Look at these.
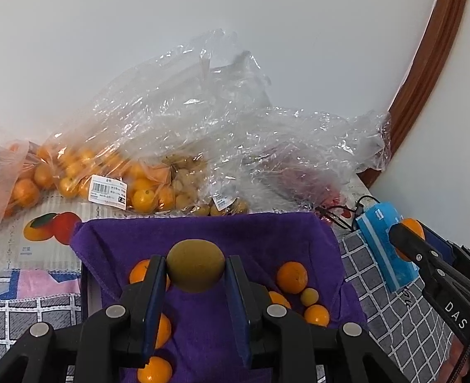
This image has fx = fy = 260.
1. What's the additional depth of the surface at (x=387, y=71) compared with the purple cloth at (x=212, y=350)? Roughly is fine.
226mm
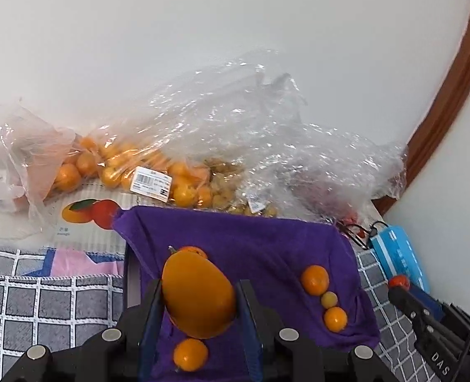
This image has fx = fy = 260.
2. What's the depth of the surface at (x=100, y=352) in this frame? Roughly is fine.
57mm
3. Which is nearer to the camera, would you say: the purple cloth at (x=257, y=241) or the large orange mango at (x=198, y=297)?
the large orange mango
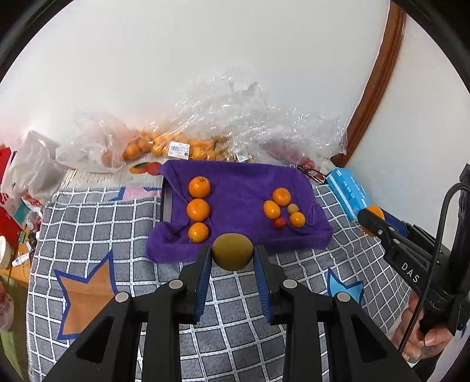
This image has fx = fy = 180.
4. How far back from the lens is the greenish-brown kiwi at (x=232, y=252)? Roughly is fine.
109mm
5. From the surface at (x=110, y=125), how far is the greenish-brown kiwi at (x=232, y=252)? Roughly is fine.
361mm
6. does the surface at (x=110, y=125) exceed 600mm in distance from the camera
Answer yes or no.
no
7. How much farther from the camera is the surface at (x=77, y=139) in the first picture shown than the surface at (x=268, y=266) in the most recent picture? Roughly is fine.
182mm
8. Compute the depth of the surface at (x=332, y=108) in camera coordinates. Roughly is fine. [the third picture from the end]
484mm
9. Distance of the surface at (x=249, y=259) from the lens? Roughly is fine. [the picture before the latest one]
332mm
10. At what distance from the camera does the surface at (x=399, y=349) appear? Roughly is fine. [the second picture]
300mm
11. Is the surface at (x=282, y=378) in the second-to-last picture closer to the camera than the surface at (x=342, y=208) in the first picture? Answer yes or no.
yes
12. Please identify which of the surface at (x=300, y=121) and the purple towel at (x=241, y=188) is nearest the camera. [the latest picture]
the surface at (x=300, y=121)
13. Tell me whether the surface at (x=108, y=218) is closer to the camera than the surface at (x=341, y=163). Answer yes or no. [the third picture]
yes
